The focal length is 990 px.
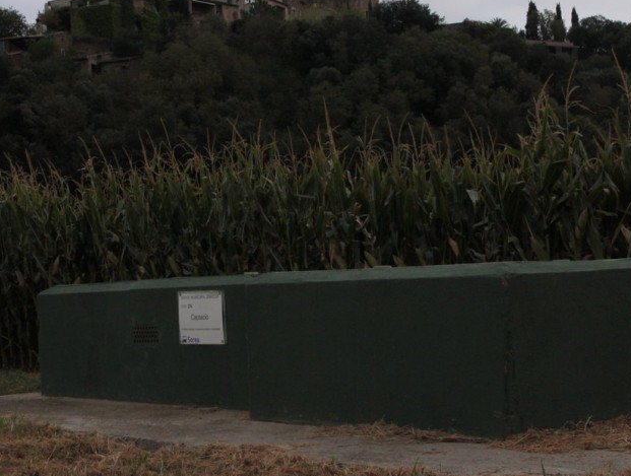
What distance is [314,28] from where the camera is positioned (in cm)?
7775

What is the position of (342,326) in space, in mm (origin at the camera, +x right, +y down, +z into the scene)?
(180, 583, 6515)

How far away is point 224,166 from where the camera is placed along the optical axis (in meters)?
9.94

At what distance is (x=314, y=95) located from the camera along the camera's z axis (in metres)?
55.7

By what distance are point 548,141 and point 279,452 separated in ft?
11.8

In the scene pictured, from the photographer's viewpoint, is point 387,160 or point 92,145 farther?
point 92,145

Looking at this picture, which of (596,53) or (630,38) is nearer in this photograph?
(630,38)

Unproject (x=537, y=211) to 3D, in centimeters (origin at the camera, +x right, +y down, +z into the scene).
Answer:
(171, -20, 764)

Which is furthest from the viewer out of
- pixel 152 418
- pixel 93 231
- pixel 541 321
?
pixel 93 231

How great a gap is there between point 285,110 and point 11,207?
51.9 meters

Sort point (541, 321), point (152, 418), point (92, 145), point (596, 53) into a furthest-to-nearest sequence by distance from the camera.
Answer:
point (596, 53) → point (92, 145) → point (152, 418) → point (541, 321)

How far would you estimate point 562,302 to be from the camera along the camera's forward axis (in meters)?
5.87

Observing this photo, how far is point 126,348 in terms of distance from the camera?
8520 mm

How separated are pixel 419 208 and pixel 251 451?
322 centimetres

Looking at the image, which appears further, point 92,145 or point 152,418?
point 92,145

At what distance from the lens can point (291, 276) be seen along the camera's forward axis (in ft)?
23.1

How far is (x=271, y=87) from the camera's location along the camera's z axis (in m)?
70.0

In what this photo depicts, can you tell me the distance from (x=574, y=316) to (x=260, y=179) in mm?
4201

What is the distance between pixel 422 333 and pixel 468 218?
2.18 metres

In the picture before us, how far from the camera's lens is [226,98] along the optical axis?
65800 mm

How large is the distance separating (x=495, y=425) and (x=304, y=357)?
151 cm

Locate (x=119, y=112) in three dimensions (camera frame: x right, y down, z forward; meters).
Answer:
(-12.21, -7.84, 61.10)

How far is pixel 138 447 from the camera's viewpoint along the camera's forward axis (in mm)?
6206
